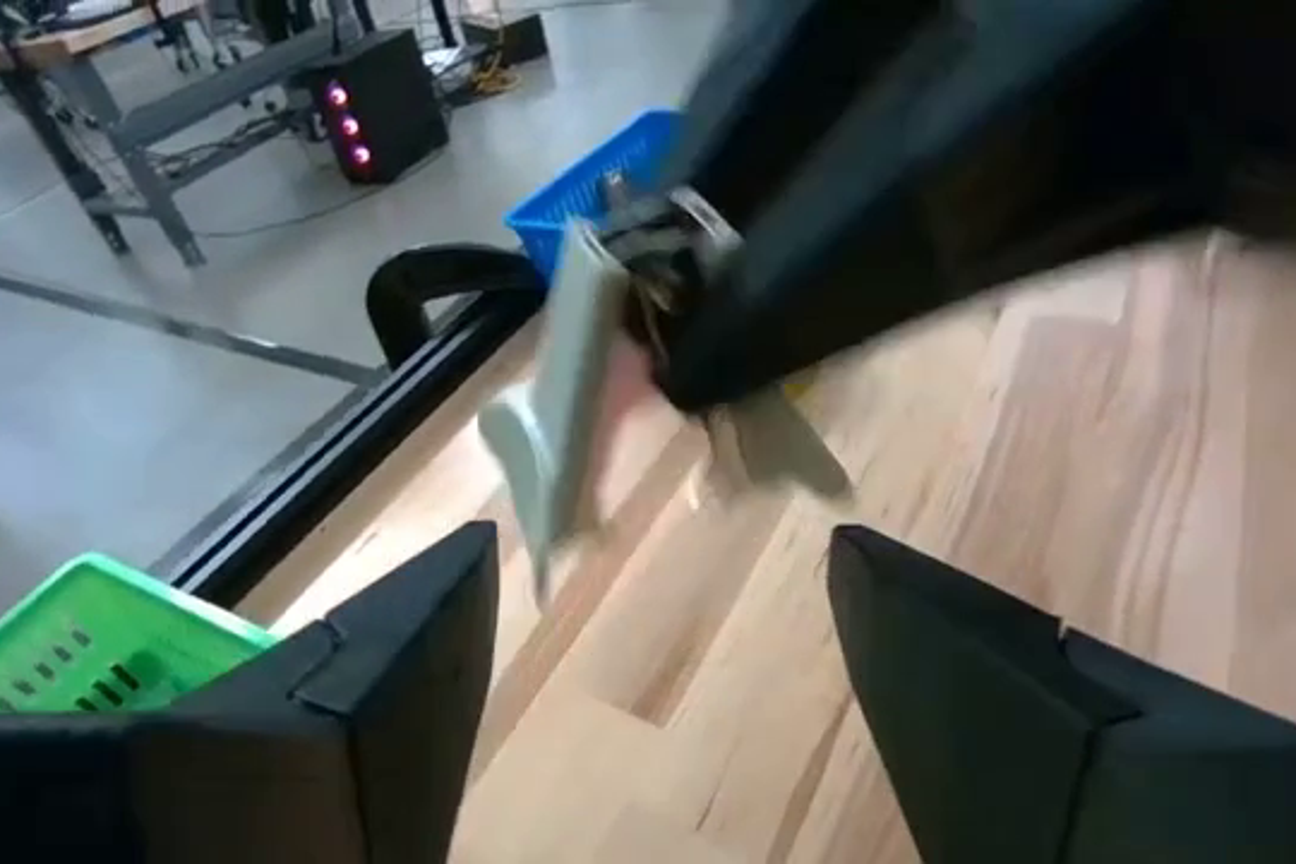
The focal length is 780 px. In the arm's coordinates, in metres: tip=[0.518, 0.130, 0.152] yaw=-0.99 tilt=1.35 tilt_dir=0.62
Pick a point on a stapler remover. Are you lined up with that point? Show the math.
Stapler remover: at (555, 411)
Where the gripper would land, going straight down: (670, 574)
Gap right in the image ≈ -0.011 m
Gap up in the image ≈ 0.004 m
Image right, in the arm's axes = (cos(yaw), sin(yaw)) = (cos(-0.99), sin(-0.99)) = (0.549, -0.836)
Image up, in the arm's axes = (-sin(yaw), cos(yaw)) = (0.836, 0.549)
Move = gap right * image right + gap up * image up = -0.011 * (0.549, -0.836) + 0.004 * (0.836, 0.549) = (-0.003, 0.011) m
New position = tip + move = (0.518, 0.130) + (-0.003, 0.011) = (0.515, 0.141) m
Distance to move = sqrt((-0.003)^2 + 0.011^2) = 0.011 m
Lined up (within 0.02 m)? 0.011 < 0.02, so yes
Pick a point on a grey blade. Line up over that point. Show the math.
Grey blade: at (543, 457)
Where the gripper would land, going straight down: (670, 574)
Gap right in the image ≈ -0.014 m
Gap up in the image ≈ 0.002 m
Image right, in the arm's axes = (cos(yaw), sin(yaw)) = (cos(-0.99), sin(-0.99)) = (0.549, -0.836)
Image up, in the arm's axes = (-sin(yaw), cos(yaw)) = (0.836, 0.549)
Move = gap right * image right + gap up * image up = -0.014 * (0.549, -0.836) + 0.002 * (0.836, 0.549) = (-0.006, 0.013) m
New position = tip + move = (0.518, 0.130) + (-0.006, 0.013) = (0.512, 0.143) m
Distance to move = sqrt((-0.006)^2 + 0.013^2) = 0.014 m
Lined up already (within 0.02 m)? 0.014 < 0.02, so yes
